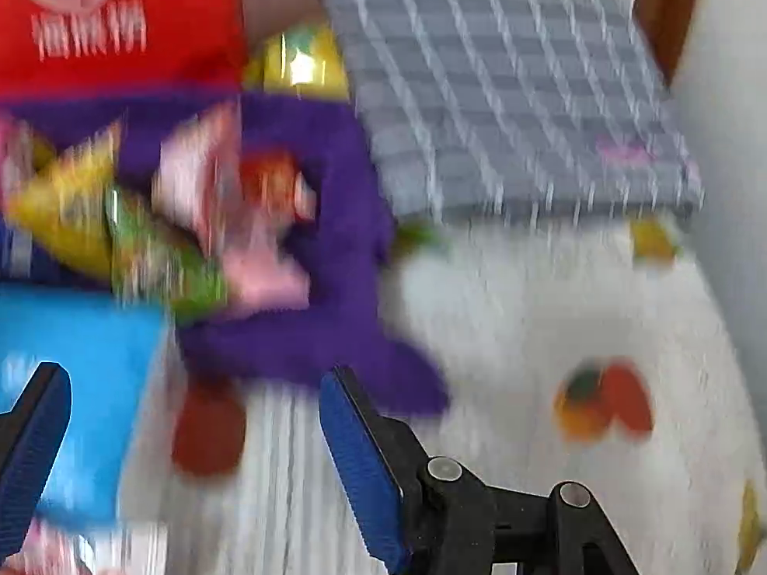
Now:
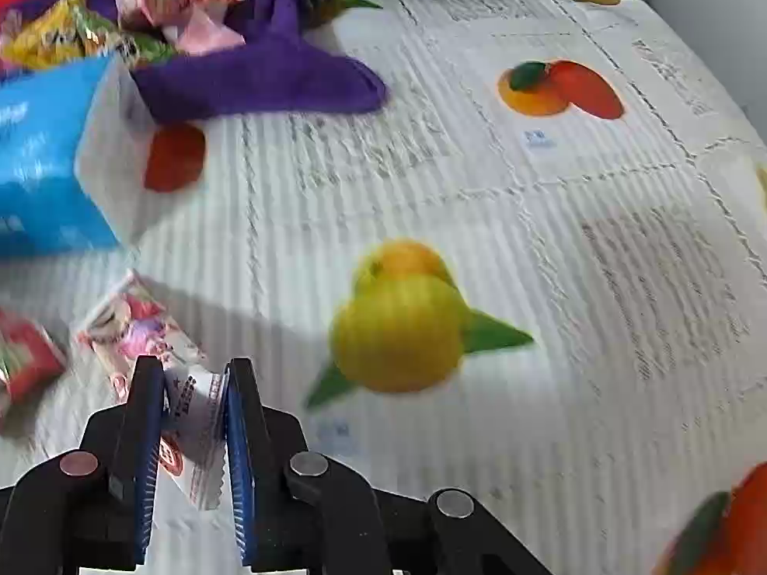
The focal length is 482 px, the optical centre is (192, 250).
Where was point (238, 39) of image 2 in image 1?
[301, 293]
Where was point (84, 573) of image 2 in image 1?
out of view
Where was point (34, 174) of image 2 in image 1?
[62, 497]
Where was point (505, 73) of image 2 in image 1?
[563, 380]
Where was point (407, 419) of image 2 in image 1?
out of view
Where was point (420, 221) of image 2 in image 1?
hidden
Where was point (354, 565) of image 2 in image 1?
on the gripper
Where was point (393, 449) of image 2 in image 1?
out of view
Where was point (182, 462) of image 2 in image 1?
out of view
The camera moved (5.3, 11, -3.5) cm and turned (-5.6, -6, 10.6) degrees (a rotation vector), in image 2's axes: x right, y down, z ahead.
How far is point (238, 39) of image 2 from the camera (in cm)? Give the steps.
Same point in image 1: (301, 293)
Lens distortion: too large to triangulate
Depth ≈ 26.7 cm
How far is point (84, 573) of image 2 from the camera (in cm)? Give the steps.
Same point in image 1: out of view, so can't triangulate
Depth ≈ 14.5 cm
